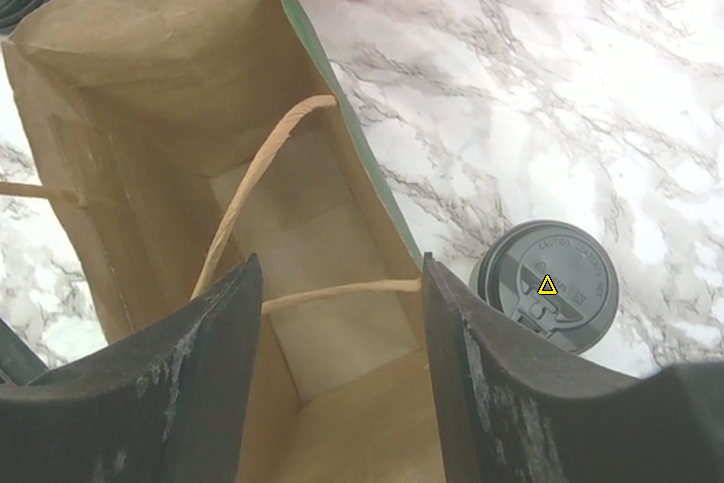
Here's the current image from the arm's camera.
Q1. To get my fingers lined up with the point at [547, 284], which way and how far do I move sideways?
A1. right: 124 mm

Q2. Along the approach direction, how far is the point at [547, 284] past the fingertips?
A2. 100 mm

